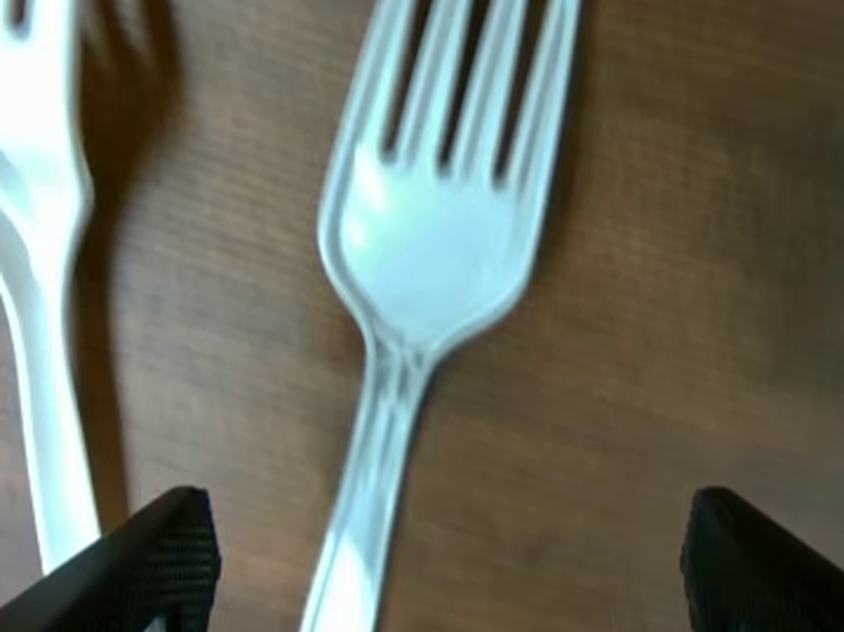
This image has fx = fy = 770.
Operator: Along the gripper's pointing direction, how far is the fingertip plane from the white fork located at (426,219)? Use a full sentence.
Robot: The forward offset of the white fork located at (426,219) from the gripper's fingertips along the approach axis is 0.7 in.
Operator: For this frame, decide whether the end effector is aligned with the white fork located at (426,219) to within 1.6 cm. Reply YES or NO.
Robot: NO
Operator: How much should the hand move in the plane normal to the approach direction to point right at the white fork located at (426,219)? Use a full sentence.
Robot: The alignment correction needed for the white fork located at (426,219) in the tool frame is 0.1 in left and 1.3 in up.
